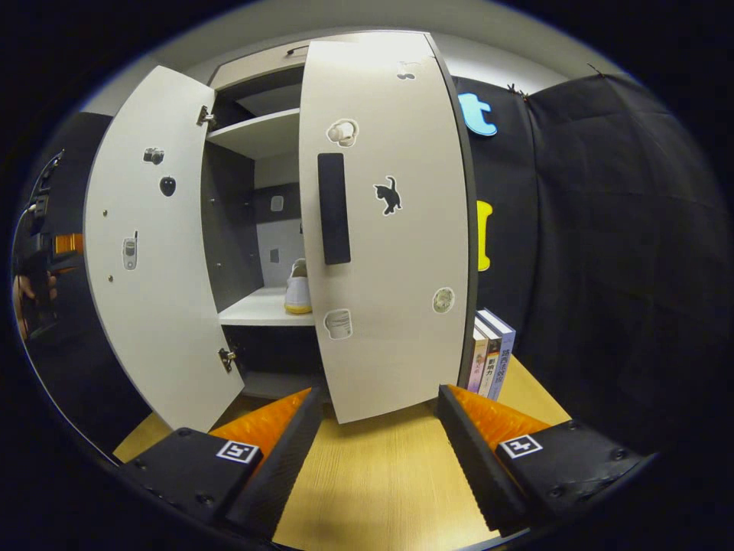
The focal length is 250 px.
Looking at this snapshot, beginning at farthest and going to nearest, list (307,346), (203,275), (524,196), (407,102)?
(524,196) → (307,346) → (203,275) → (407,102)

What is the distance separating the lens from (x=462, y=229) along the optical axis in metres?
0.362

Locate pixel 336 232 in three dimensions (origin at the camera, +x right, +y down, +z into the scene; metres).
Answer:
(-0.037, -0.060, 0.296)

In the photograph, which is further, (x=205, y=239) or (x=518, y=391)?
(x=518, y=391)

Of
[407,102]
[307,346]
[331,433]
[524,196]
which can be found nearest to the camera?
[407,102]

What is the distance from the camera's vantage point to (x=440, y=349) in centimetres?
40.6

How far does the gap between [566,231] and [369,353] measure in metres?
0.930

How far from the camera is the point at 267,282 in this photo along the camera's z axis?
70.2 cm

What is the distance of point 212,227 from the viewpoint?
1.462 ft

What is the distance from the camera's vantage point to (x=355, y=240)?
336 millimetres

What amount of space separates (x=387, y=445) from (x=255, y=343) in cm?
44.5

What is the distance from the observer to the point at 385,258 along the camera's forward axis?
0.350 metres

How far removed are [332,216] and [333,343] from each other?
0.702 feet

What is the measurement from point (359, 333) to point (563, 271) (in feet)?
2.970

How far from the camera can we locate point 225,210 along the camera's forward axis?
49.1cm

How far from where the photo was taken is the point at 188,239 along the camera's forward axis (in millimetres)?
357

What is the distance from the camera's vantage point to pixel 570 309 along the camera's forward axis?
0.719m

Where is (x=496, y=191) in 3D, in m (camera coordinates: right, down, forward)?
(0.501, -0.374, 0.804)

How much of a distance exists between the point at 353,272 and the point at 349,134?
234 mm

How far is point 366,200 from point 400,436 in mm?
558

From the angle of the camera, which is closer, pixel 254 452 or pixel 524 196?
pixel 254 452

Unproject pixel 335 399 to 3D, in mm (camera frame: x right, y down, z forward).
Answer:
(-59, 253, 386)
